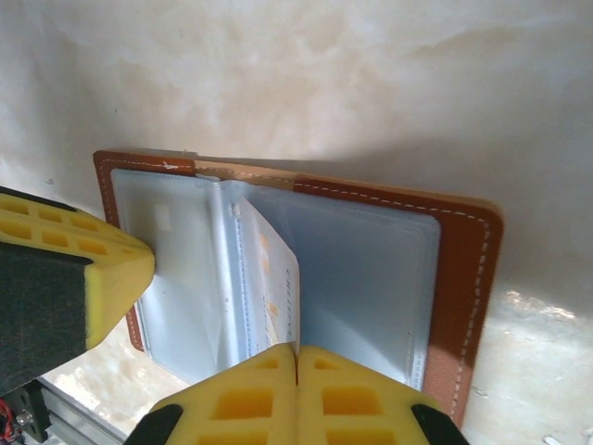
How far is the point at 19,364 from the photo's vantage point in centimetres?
11.5

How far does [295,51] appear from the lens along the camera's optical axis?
0.10 metres

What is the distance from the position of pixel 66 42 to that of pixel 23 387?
0.28 m

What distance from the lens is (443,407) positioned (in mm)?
115

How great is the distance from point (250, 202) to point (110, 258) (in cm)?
5.5

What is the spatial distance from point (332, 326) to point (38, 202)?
12.0 cm

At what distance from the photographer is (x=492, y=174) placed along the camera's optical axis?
90mm

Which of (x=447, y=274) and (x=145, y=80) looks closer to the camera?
(x=447, y=274)

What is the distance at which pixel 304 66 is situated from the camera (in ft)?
0.34

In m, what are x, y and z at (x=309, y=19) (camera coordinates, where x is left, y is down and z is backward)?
(-0.004, -0.056, -0.099)

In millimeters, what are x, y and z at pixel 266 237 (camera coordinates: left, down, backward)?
(10, 4, -121)

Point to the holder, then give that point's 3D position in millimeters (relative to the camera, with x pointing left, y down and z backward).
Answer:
(463,269), at (-45, 12, -98)

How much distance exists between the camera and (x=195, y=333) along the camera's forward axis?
6.36 inches

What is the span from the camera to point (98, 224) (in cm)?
14.8

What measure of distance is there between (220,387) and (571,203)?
8.8 cm

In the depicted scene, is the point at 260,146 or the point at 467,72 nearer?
the point at 467,72

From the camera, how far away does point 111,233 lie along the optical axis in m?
0.15

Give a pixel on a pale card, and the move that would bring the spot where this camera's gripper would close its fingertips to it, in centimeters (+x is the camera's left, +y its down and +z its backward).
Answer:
(271, 279), offset (0.9, -1.7, -3.0)
